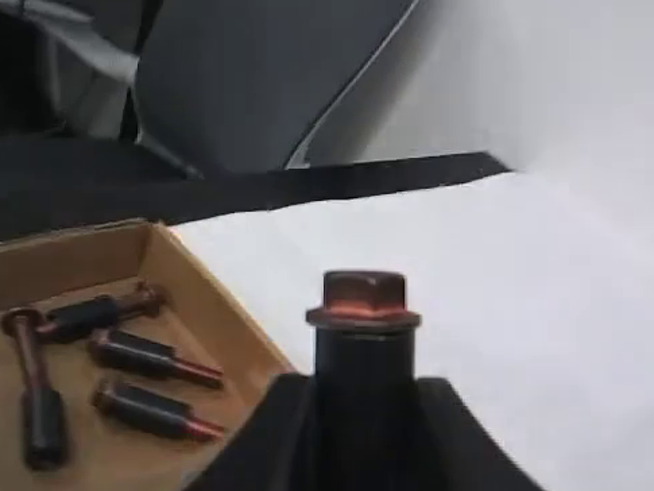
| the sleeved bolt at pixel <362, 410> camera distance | 106 mm. |
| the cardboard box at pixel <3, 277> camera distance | 377 mm. |
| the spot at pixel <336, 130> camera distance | 1030 mm. |
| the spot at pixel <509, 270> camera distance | 596 mm. |
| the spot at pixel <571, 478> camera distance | 406 mm. |
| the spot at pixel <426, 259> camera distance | 569 mm. |
